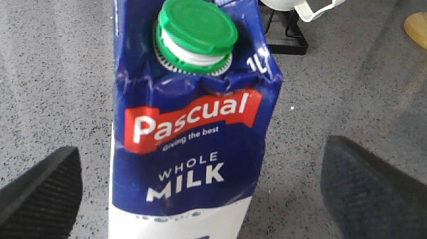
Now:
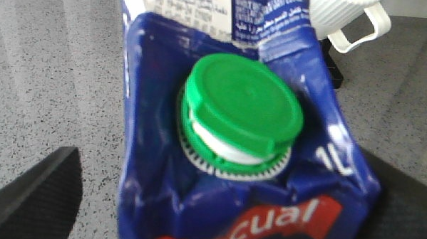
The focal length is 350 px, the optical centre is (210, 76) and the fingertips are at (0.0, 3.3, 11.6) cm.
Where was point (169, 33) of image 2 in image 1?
out of view
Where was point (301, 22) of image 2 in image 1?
out of view
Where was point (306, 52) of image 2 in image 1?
out of view
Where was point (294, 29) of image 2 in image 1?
out of view
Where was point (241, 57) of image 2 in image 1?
out of view
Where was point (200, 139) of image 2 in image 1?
[168, 49]
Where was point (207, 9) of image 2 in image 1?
out of view
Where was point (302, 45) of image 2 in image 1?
out of view
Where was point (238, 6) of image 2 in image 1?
out of view
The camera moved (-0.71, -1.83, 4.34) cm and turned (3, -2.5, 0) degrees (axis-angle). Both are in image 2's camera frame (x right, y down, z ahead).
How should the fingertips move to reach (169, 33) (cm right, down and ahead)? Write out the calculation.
Same point in image 1: out of view, so can't triangulate
Depth by eye ≈ 9.8 cm
Right of the camera = (x - centre x) * depth / focal length = (169 - 210) * 9.8 / 350 = -1.1 cm
Down from the camera = (y - centre y) * depth / focal length = (33 - 76) * 9.8 / 350 = -1.2 cm
Offset = (right, down, depth) - fingertips = (-1.1, -1.2, 9.8) - (0.0, 3.3, 11.6) = (-1.1, -4.5, -1.8) cm
Between the fingers? no
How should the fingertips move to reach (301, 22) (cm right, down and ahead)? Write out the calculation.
Same point in image 1: out of view, so can't triangulate
Depth by eye ≈ 11.0 cm
Right of the camera = (x - centre x) * depth / focal length = (301 - 210) * 11.0 / 350 = 2.9 cm
Down from the camera = (y - centre y) * depth / focal length = (22 - 76) * 11.0 / 350 = -1.7 cm
Offset = (right, down, depth) - fingertips = (2.9, -1.7, 11.0) - (0.0, 3.3, 11.6) = (2.9, -5.0, -0.6) cm
Between the fingers? no
